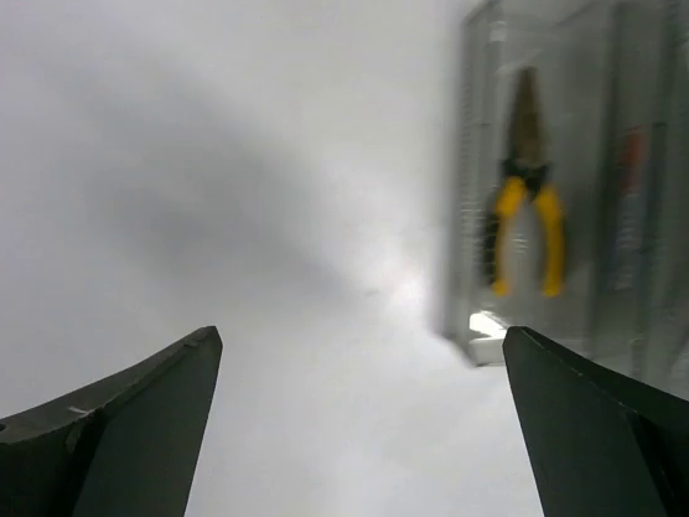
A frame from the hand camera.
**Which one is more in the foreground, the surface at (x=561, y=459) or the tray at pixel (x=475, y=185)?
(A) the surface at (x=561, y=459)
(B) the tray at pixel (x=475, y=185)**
A

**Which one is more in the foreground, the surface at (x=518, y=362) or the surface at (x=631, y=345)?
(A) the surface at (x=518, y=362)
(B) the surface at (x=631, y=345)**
A

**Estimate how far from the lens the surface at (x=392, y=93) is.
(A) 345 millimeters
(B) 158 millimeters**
A

